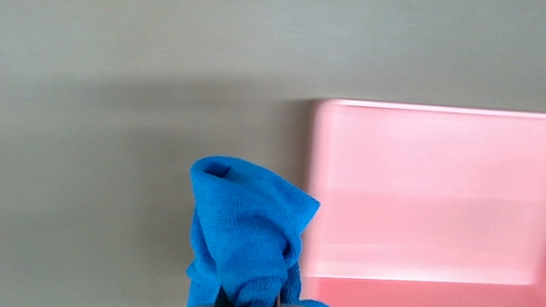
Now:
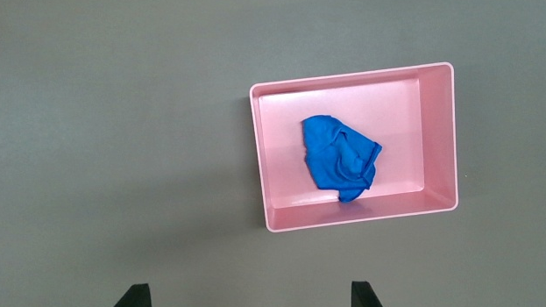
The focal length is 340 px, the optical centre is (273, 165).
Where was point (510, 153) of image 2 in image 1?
out of view
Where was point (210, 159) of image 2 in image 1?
hidden
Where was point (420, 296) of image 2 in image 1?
out of view
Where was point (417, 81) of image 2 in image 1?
out of view
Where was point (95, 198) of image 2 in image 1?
[13, 224]
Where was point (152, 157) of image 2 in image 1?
[116, 176]
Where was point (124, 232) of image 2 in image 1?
[58, 280]
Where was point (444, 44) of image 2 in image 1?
out of view
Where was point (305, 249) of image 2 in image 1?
out of view
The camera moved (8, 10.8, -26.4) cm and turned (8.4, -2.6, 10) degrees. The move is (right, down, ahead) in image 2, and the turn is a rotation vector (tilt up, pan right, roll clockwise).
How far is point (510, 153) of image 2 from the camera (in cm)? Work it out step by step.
Match in image 1: out of view, so can't triangulate
Estimated depth ≈ 63.4 cm
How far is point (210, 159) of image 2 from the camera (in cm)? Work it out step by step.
Match in image 1: hidden, so can't triangulate
Estimated depth ≈ 63.0 cm
